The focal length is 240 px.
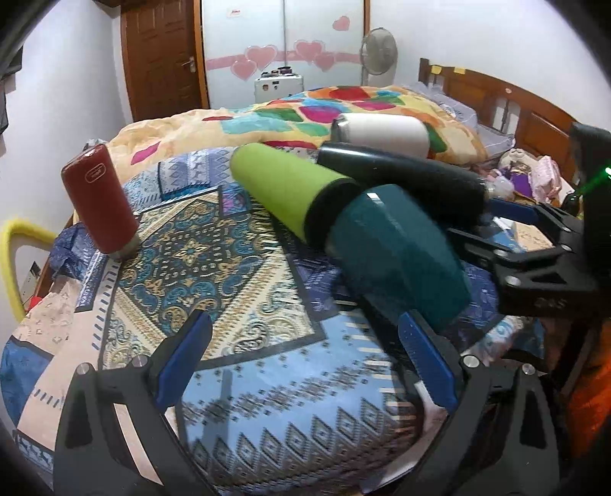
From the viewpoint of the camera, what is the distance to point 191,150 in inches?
17.00

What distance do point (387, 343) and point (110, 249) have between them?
26.6 centimetres

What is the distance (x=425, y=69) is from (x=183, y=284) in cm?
182.6

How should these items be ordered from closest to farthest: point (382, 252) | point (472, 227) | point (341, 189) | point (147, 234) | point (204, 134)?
point (382, 252) → point (341, 189) → point (472, 227) → point (147, 234) → point (204, 134)

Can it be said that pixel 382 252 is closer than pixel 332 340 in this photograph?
Yes

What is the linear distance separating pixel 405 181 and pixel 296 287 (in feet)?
0.466

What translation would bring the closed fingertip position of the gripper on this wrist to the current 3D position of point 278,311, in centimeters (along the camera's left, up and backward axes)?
(2.0, -1.0, -2.7)

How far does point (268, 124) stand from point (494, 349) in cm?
60.5

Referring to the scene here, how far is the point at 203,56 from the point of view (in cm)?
127.7

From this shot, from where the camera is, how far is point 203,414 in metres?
0.101

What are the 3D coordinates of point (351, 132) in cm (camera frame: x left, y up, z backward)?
(-5.6, 14.2, -26.6)

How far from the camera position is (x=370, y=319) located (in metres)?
0.149

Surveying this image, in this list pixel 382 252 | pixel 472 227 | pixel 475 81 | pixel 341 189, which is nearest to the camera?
pixel 382 252

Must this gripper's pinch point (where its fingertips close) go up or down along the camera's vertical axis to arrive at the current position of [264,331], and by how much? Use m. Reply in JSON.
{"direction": "down", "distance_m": 0.021}

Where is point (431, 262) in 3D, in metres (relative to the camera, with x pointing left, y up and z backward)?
(-0.064, -0.008, -0.108)

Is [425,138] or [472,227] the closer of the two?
[472,227]

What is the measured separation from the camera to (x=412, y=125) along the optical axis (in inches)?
10.98

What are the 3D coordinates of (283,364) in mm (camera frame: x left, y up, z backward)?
(14, -71, -128)

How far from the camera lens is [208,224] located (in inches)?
9.40

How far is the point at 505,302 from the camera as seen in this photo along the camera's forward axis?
3.65 inches

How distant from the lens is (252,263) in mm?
194

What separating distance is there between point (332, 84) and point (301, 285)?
2.205 metres

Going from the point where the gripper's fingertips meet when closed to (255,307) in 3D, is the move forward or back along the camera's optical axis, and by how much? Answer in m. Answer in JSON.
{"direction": "forward", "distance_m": 0.030}

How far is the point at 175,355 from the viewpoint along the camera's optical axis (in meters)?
0.070

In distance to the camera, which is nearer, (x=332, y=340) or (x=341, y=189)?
(x=332, y=340)

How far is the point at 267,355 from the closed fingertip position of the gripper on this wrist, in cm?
4.1
